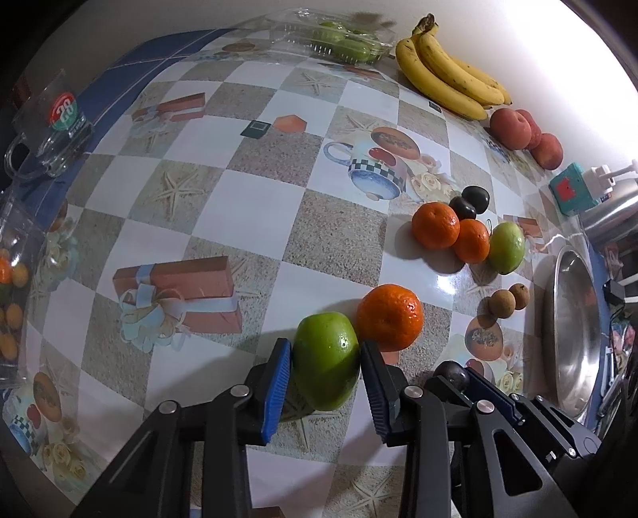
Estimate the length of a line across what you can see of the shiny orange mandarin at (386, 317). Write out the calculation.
Actual size ≈ 3.8 cm
Endpoints: (362, 298), (415, 340)
Size in pixels = √((415 - 362)² + (340 - 298)²) = 68 px
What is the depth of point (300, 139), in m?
0.184
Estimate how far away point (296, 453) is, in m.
0.125
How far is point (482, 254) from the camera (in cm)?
15.9
